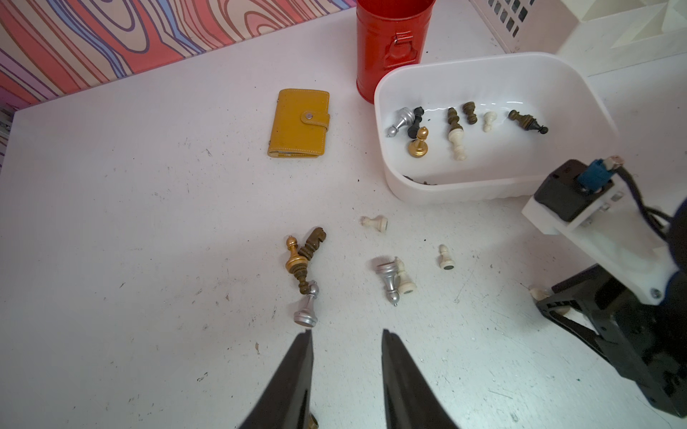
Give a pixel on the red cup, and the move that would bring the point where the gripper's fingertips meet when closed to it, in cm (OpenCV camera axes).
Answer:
(386, 37), offset (4.9, -23.8, 18.1)

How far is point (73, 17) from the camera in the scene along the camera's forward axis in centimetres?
36.7

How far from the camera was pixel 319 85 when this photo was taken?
0.387 meters

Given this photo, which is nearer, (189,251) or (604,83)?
(189,251)

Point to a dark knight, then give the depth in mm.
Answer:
[314,241], 277 mm

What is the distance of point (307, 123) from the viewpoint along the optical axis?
0.337m

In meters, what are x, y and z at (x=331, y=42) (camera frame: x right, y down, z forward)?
(-0.024, -0.278, 0.424)

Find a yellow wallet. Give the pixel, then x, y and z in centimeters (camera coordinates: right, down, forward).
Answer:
[301,123], at (-6.1, -11.5, 33.9)

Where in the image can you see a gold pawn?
(294, 254)

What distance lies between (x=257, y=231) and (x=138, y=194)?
18.5 centimetres

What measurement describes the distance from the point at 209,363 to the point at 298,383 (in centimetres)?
24.2

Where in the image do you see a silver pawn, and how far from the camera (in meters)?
[305, 310], 0.248 meters

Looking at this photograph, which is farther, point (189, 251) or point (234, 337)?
point (189, 251)

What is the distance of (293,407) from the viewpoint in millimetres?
68

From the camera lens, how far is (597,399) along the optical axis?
22.0 centimetres

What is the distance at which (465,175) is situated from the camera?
310 mm

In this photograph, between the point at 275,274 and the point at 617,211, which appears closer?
the point at 617,211

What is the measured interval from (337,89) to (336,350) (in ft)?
1.123

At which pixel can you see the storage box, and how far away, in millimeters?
[464, 191], 244 millimeters

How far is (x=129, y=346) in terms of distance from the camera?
0.859 feet

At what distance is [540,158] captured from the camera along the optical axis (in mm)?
312

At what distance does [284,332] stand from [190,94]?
38.6 cm

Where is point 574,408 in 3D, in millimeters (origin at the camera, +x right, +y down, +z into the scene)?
(210, 169, 219)
